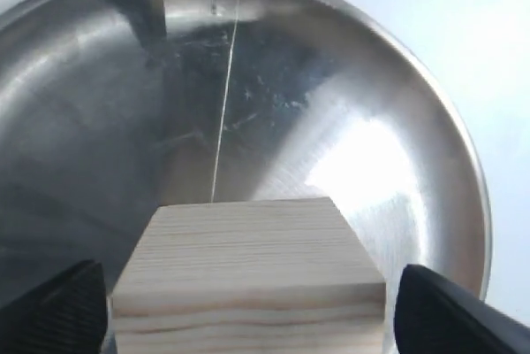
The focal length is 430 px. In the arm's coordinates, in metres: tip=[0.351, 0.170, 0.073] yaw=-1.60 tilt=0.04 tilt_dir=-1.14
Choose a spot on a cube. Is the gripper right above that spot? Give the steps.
Cube: at (247, 310)
Going straight down, the gripper lands at: (251, 316)
Gap right in the picture ≈ -0.002 m
Gap up in the picture ≈ 0.008 m
Picture right, in the arm's axes = (cos(yaw), sin(yaw)) = (cos(-1.60), sin(-1.60)) = (-0.029, -1.000)
Picture up, in the arm's axes = (-sin(yaw), cos(yaw)) = (1.000, -0.029)
Move = gap right × picture right + gap up × picture up = -0.002 × (-0.029, -1.000) + 0.008 × (1.000, -0.029) = (0.008, 0.002) m
Target = tip + move = (0.351, 0.170) + (0.008, 0.002) = (0.359, 0.172) m
Distance to move = √(0.008² + 0.002²) = 0.008 m
Lined up (within 0.02 m)? 0.008 < 0.02, so yes
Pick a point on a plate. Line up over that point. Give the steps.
Plate: at (71, 133)
Going straight down, the gripper lands at: (251, 316)
Gap right in the picture ≈ -0.071 m
Gap up in the picture ≈ 0.033 m
Picture right, in the arm's axes = (cos(yaw), sin(yaw)) = (cos(-1.60), sin(-1.60)) = (-0.029, -1.000)
Picture up, in the arm's axes = (-sin(yaw), cos(yaw)) = (1.000, -0.029)
Move = gap right × picture right + gap up × picture up = -0.071 × (-0.029, -1.000) + 0.033 × (1.000, -0.029) = (0.035, 0.070) m
Target = tip + move = (0.351, 0.170) + (0.035, 0.070) = (0.386, 0.240) m
Distance to move = √(0.035² + 0.070²) = 0.078 m
Lined up before the move (within 0.02 m)? 0.078 ≥ 0.02, so no
